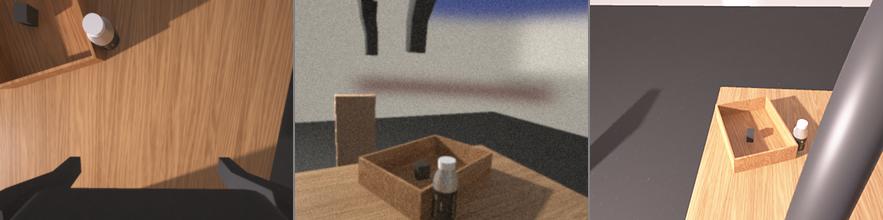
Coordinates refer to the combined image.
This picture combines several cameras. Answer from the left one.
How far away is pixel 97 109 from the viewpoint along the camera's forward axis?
1.374 ft

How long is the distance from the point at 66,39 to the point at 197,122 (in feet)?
1.073

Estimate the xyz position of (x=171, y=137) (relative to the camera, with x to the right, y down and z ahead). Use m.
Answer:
(0.057, 0.061, 0.426)

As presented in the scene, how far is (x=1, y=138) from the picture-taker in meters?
0.435

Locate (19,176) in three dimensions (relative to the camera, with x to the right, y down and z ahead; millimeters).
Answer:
(-302, 158, 450)

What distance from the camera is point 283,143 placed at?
1337mm

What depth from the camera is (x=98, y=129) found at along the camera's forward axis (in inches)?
16.79

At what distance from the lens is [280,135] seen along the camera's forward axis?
4.357 ft

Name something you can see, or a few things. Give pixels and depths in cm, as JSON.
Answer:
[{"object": "bin", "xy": [44, 42], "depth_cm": 39.4}, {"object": "bottle", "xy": [101, 32], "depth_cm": 28.1}, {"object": "block", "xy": [25, 14], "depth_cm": 35.0}]

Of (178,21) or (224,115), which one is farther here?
(224,115)

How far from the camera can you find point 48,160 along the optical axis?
0.442 metres

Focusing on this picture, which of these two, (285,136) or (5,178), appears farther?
(285,136)

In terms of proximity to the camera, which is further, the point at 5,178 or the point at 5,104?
the point at 5,178

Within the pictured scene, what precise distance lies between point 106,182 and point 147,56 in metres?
0.303

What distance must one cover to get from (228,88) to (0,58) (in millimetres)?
475

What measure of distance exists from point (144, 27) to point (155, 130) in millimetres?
220

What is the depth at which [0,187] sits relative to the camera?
0.456 metres

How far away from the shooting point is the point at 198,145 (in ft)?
1.404
